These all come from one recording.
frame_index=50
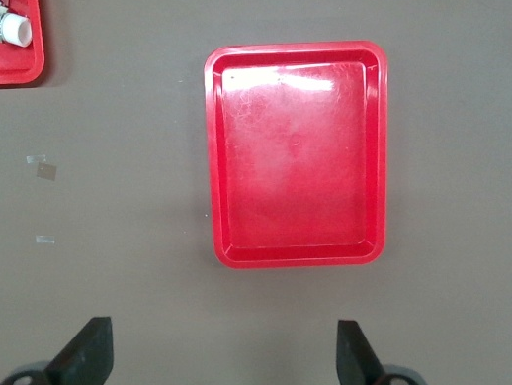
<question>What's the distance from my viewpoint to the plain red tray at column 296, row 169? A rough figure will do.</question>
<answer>60 centimeters</answer>
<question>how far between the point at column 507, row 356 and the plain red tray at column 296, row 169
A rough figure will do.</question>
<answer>49 centimeters</answer>
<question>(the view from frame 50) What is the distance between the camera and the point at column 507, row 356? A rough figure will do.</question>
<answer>65 centimeters</answer>
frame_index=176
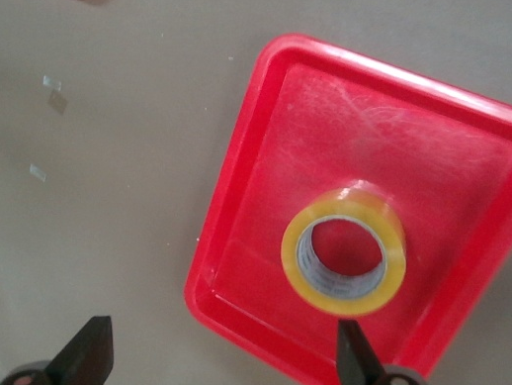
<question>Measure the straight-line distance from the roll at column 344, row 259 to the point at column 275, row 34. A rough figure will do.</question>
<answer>24 centimeters</answer>
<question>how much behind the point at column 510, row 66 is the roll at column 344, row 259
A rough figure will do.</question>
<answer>9 centimeters</answer>
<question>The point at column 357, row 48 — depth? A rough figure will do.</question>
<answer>35 centimeters</answer>
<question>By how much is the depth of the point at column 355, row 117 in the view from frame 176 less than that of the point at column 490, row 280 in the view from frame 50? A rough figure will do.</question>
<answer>27 centimeters</answer>
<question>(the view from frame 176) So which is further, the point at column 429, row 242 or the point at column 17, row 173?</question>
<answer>the point at column 17, row 173</answer>
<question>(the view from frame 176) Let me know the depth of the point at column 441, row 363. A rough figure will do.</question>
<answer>39 centimeters</answer>
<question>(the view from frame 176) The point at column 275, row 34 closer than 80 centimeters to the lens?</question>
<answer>yes</answer>
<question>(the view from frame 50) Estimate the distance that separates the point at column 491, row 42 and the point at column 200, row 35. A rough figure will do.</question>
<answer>44 centimeters</answer>
